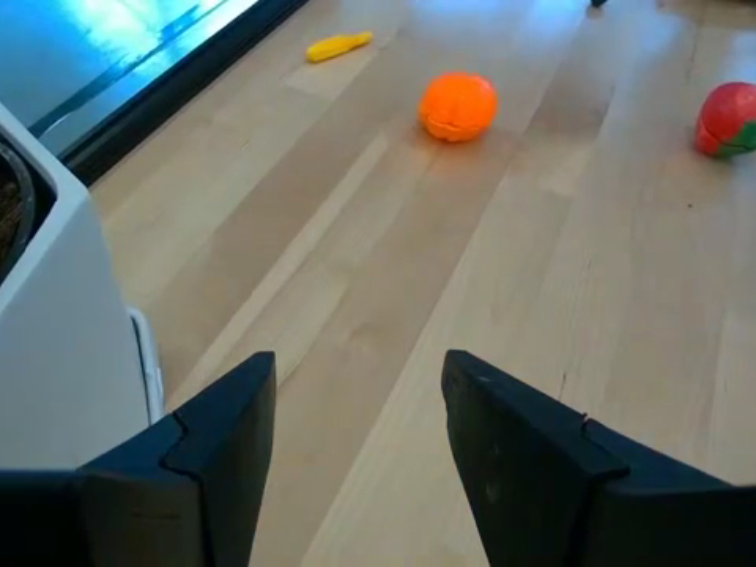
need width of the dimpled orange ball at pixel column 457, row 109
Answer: 5.2 cm or so.
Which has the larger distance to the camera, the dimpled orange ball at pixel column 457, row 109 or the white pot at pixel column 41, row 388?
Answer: I'd go with the dimpled orange ball.
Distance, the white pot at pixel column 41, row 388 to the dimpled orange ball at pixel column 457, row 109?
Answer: Looks like 31.1 cm.
